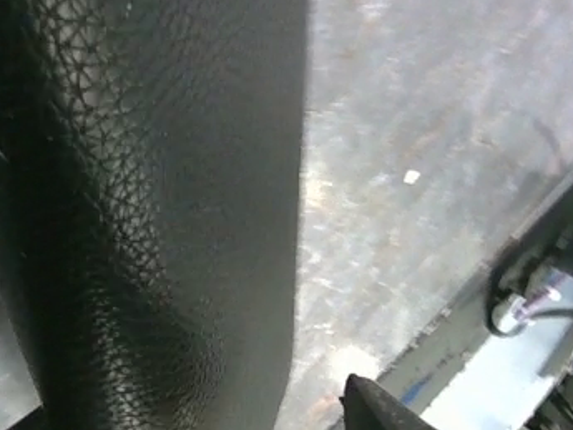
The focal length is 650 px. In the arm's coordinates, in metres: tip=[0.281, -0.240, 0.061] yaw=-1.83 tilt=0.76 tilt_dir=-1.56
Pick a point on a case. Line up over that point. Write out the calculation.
Case: pixel (135, 156)
Going straight down, the gripper lands at: (221, 389)
Error right in the picture ≈ -0.027 m
Error up in the picture ≈ 0.073 m
Picture right, in the arm's axes = (cos(yaw), sin(yaw)) = (cos(-1.83), sin(-1.83)) = (-0.256, -0.967)
Picture up, in the arm's axes = (-sin(yaw), cos(yaw)) = (0.967, -0.256)
Move = error right × picture right + error up × picture up = -0.027 × (-0.256, -0.967) + 0.073 × (0.967, -0.256) = (0.078, 0.007) m
Target = tip + move = (0.281, -0.240) + (0.078, 0.007) = (0.359, -0.233) m
Distance to move = √(0.078² + 0.007²) = 0.078 m
Lined up already (within 0.02 m)? 0.078 ≥ 0.02, so no
